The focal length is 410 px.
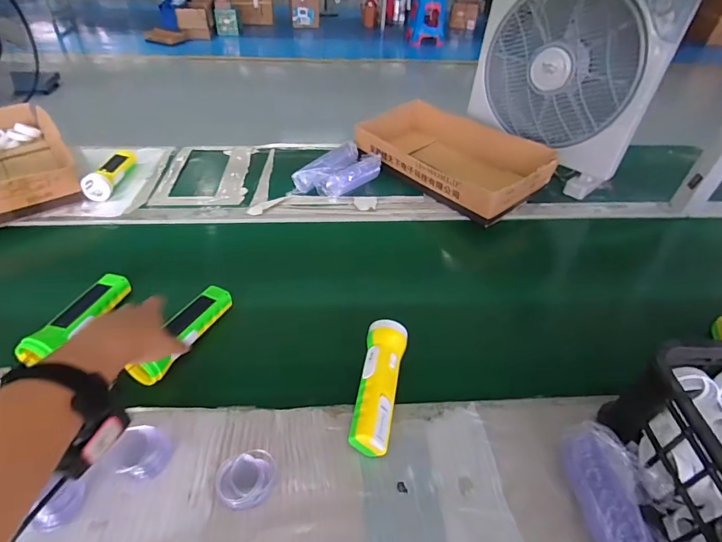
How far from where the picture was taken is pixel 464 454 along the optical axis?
1.539 feet

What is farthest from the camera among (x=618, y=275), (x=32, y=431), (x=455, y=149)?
(x=618, y=275)

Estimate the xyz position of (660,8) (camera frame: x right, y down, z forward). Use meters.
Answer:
(0.499, -0.438, 0.687)

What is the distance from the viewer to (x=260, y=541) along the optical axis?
1.287ft

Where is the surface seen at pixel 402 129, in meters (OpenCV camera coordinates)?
(0.112, -0.384, 1.098)

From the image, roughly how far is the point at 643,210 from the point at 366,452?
75.2cm

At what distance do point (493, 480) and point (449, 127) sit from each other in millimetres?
798

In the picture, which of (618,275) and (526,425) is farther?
(618,275)

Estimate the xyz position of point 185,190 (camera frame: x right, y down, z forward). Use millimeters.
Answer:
(-371, -170, 845)

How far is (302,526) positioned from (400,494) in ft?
0.345

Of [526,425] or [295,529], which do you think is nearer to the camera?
[295,529]

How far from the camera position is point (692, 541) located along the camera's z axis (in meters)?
0.391

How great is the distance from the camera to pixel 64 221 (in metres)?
0.755

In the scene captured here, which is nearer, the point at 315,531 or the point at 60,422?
the point at 60,422

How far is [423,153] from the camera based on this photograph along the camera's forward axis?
1084mm

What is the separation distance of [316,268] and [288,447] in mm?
399

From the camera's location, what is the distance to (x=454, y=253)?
0.997 m

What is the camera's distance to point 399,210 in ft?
2.707

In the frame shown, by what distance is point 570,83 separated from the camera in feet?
2.658

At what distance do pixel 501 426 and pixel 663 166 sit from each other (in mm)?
1007

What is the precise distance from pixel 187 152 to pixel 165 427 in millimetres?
709

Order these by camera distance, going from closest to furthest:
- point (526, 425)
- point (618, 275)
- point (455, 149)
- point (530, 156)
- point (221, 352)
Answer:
point (526, 425), point (221, 352), point (530, 156), point (455, 149), point (618, 275)

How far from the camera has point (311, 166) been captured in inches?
33.38
